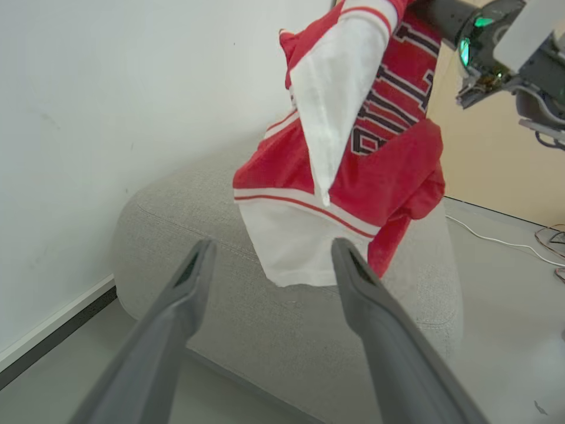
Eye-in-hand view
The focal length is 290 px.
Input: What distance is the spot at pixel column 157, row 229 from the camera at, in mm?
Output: 429 mm
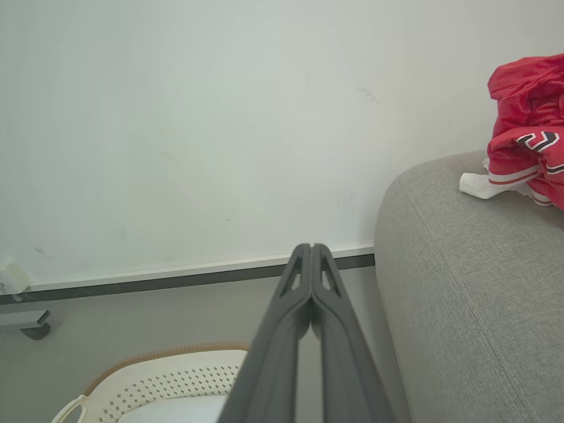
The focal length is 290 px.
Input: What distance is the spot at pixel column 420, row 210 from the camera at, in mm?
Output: 364 mm
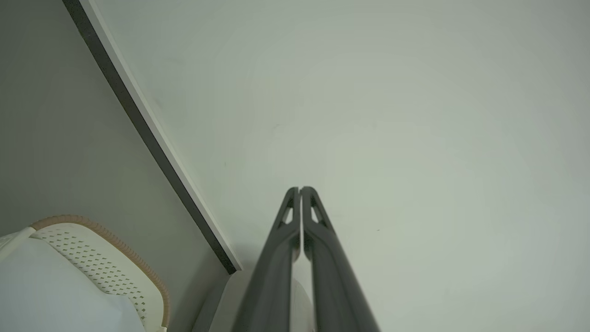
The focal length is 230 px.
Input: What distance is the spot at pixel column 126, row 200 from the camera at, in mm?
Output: 542 mm
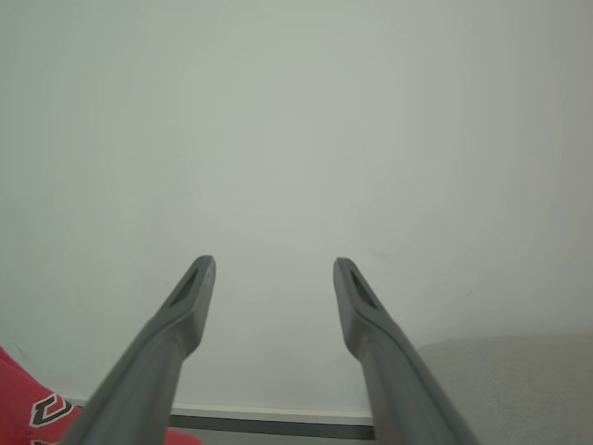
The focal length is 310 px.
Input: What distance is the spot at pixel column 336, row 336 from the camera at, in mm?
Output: 627 mm
